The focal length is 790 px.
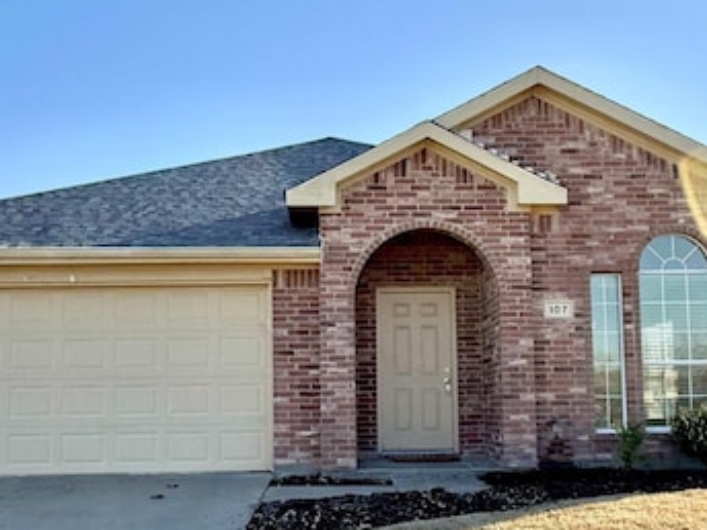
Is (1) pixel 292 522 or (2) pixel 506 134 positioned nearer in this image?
(1) pixel 292 522

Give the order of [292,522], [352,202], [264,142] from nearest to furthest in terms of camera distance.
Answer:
[292,522] → [352,202] → [264,142]

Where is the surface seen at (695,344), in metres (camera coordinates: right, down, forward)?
(4.55, 1.06, 10.49)

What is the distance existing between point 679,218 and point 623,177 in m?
0.91

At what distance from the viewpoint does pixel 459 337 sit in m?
11.5

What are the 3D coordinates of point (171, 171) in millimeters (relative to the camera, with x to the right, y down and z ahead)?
(-3119, -1595, 13748)

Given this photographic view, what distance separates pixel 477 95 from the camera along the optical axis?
432 inches

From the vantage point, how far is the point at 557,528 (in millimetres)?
6247

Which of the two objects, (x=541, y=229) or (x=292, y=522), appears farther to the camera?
(x=541, y=229)

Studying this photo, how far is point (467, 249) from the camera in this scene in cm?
1162

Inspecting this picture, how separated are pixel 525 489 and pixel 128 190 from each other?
25.5 ft

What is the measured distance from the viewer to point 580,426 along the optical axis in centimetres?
1013

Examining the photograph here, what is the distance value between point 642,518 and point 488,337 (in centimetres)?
454

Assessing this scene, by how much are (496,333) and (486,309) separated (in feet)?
2.84

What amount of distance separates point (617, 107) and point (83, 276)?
7.35 meters

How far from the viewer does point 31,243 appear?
994 centimetres

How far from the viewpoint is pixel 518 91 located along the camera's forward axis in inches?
434

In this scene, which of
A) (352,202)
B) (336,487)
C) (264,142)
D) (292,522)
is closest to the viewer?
(292,522)

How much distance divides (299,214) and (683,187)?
520 cm

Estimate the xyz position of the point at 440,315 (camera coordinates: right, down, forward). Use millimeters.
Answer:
(1280, 741, 11567)

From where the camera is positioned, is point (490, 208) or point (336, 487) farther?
point (490, 208)

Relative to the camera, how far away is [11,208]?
37.6 ft

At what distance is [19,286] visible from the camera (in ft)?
33.1
